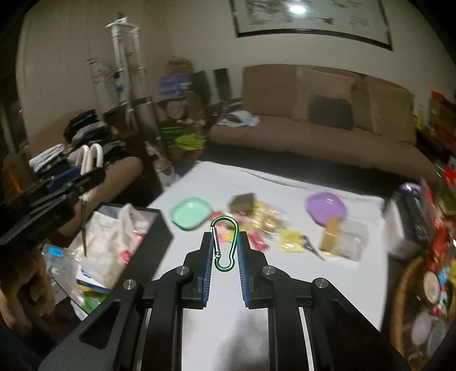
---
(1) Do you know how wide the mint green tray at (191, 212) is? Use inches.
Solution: 5.3 in
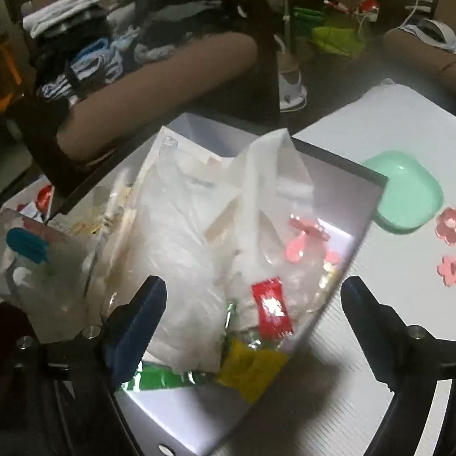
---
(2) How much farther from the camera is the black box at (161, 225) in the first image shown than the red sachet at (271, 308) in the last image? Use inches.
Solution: 10.1 in
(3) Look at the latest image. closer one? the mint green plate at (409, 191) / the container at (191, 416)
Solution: The container
